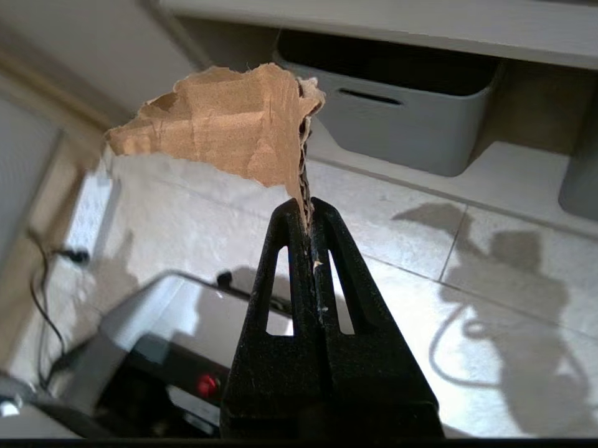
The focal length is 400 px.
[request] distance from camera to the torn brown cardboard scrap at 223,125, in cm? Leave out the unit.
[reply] 12.4
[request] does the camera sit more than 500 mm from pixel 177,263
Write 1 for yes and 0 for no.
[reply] 1
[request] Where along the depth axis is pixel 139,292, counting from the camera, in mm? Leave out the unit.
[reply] 589
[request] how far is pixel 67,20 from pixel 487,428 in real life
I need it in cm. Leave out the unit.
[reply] 85.2
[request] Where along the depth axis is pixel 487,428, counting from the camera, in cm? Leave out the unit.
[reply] 64.1
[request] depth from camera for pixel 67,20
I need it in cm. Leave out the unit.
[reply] 51.6
